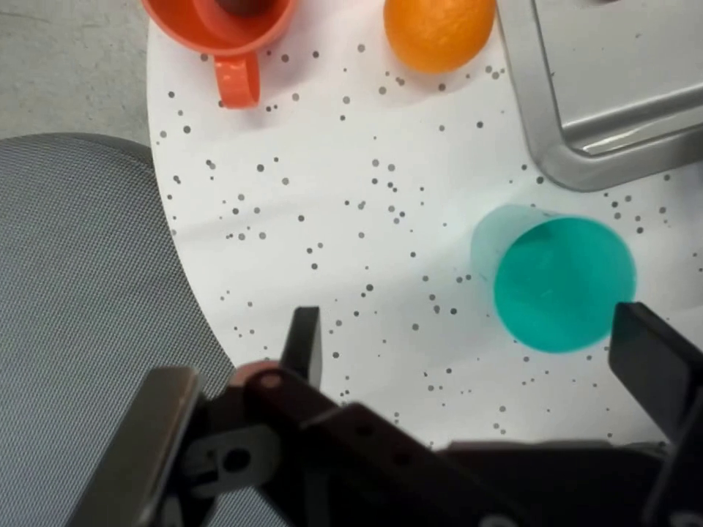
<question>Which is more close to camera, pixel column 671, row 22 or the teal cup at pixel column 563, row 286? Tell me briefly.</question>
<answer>the teal cup at pixel column 563, row 286</answer>
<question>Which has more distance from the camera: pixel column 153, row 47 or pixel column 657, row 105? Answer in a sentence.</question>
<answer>My answer is pixel column 657, row 105.</answer>
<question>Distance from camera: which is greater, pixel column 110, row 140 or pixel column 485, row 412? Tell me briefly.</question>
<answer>pixel column 110, row 140</answer>
